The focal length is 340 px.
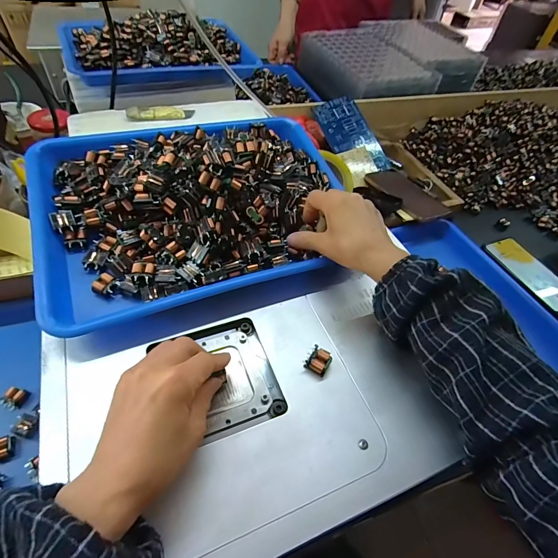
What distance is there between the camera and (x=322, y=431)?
0.265 meters

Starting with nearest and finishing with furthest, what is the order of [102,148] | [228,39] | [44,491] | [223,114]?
[44,491], [102,148], [223,114], [228,39]

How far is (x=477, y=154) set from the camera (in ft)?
2.435

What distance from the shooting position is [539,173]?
2.447 ft

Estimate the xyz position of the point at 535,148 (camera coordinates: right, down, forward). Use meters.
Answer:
(0.572, -0.291, 0.761)

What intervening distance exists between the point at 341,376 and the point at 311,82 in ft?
3.157

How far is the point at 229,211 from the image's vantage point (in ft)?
1.133

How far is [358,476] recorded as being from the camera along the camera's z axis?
25.1 centimetres

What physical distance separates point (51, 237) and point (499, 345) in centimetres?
39.9

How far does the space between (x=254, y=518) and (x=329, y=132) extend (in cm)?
67.8

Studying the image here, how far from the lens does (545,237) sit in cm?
67.7

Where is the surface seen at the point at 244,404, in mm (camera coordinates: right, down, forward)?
(-28, 104, 281)

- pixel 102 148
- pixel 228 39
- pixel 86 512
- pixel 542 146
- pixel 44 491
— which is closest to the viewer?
pixel 86 512

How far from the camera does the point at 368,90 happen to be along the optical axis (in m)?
0.813

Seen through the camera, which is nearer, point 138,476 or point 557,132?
point 138,476

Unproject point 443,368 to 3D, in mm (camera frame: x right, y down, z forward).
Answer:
(125, 68, 259)

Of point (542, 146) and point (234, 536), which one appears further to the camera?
point (542, 146)

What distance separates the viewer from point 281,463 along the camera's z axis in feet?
0.822

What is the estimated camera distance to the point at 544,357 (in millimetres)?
520

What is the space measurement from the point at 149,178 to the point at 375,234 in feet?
0.720

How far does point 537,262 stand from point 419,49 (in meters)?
0.780

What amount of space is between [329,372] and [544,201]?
2.324 feet

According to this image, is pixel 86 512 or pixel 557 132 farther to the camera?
pixel 557 132
